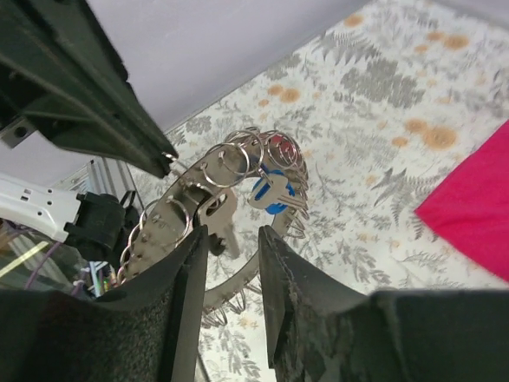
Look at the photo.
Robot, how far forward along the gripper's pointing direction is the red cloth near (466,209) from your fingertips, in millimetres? approx. 171 millimetres
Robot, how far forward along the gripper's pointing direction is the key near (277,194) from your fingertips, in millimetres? approx. 33 millimetres
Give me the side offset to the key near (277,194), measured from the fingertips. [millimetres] right by 23 millimetres
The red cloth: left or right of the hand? right
